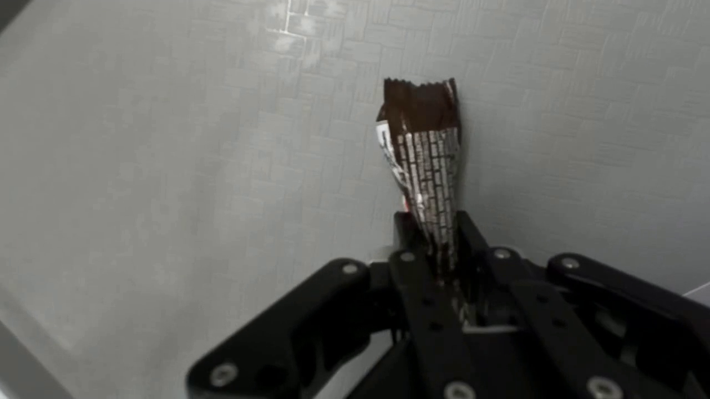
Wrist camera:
| measured depth of the point at (409,145) | 14 cm |
| farther target (the point at (79,269), the point at (532,182)) | The point at (79,269) |
| direct distance the point at (673,238)–the point at (409,145) | 12 cm |
| the point at (39,335) z-depth | 22 cm |
| the point at (49,102) z distance from camera | 19 cm |
| the point at (129,148) depth (from camera) | 19 cm |
| the point at (673,238) z distance from camera | 17 cm |
